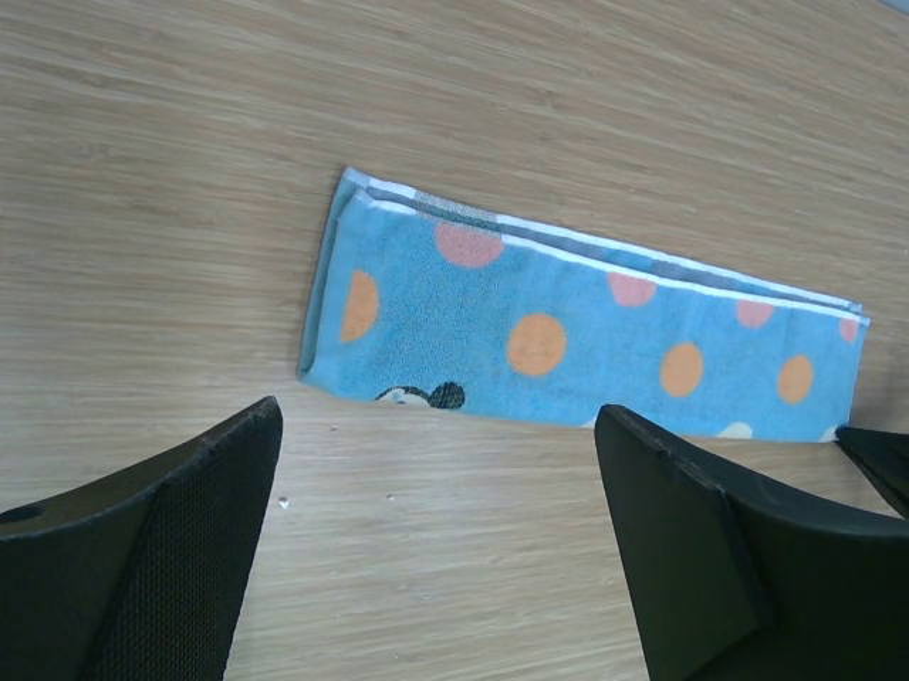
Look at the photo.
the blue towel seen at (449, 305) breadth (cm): 14
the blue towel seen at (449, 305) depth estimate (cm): 35
